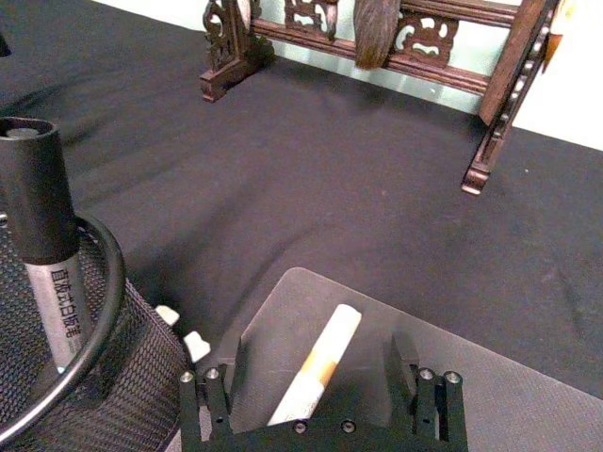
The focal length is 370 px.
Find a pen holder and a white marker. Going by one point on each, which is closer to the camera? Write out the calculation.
Pen holder: pixel (140, 377), depth ~ 15.5 cm
White marker: pixel (325, 363), depth ~ 18.8 cm
Comparison: 15.5 < 18.8
Answer: pen holder
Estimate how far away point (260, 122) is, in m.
0.333
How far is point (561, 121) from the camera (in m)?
0.292
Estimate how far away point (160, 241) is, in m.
0.250
